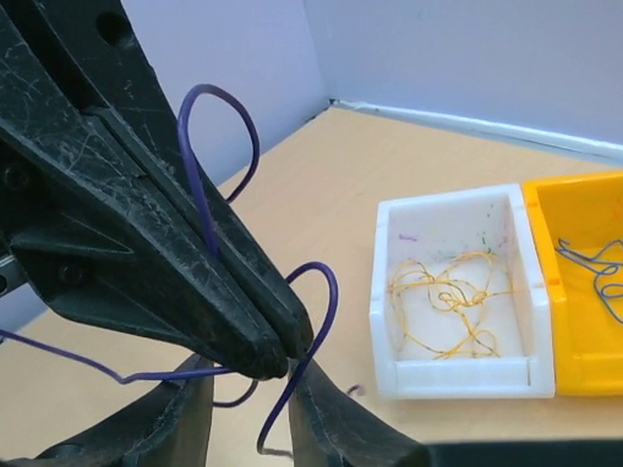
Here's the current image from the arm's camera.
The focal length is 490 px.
Vertical direction in the photo, the white bin @ 426,229 to the yellow bin @ 605,357: down.
Carrying the yellow bin @ 605,357 to the white bin @ 426,229 means a horizontal move to the left in the frame.
